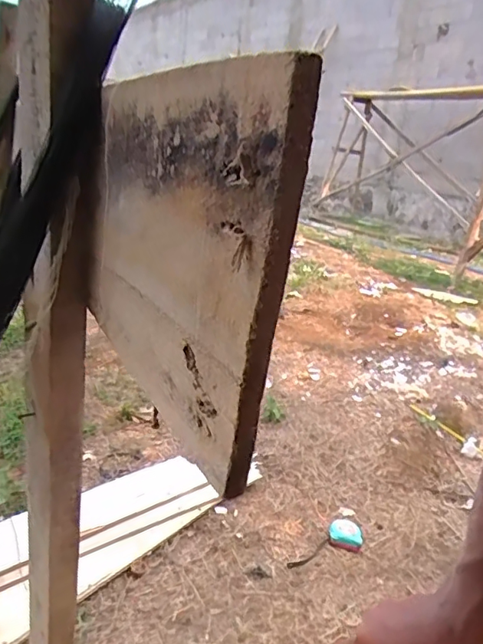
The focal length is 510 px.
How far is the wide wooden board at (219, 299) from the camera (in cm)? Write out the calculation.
Opposite edges: (290, 50), (222, 498)
True span ≈ 24.1 cm
Span in the image = √((290 − 222)² + (498 − 50)²) = 453 px
Depth = focal length × true span / span in the image = 510 × 24.1 / 453 = 27.1 cm
